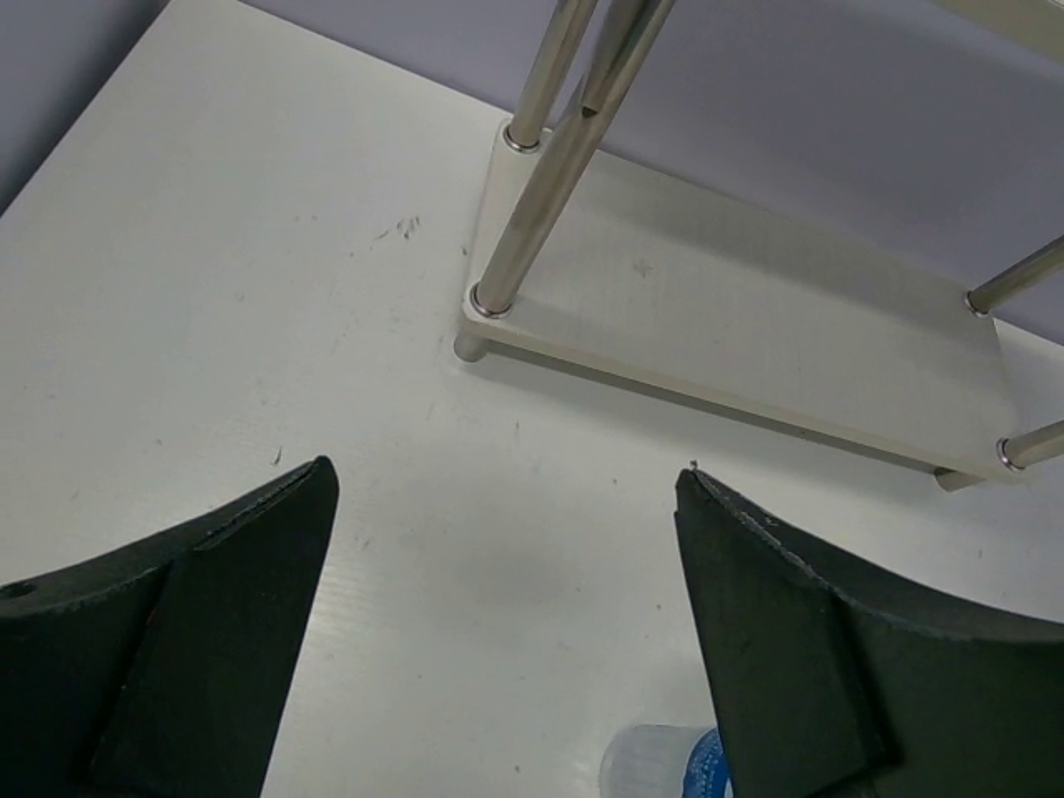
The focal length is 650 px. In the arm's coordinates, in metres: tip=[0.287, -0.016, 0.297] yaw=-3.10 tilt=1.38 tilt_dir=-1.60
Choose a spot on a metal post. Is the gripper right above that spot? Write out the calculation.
Metal post: at (562, 37)
Where the gripper would land: (362, 639)
Offset right in the image ≈ 0.065 m
Offset up in the image ≈ 0.360 m
Image right, in the arm's axes = (cos(yaw), sin(yaw)) = (cos(-3.10), sin(-3.10)) = (-0.999, -0.042)
Image up, in the arm's axes = (-sin(yaw), cos(yaw)) = (0.042, -0.999)
Move = offset right * image right + offset up * image up = 0.065 * (-0.999, -0.042) + 0.360 * (0.042, -0.999) = (-0.050, -0.362) m
Goal = tip + move = (0.287, -0.016) + (-0.050, -0.362) = (0.237, -0.378) m
Length of the move = sqrt((-0.050)^2 + (-0.362)^2) = 0.365 m
Lined up (within 0.02 m)? 0.365 >= 0.02, so no
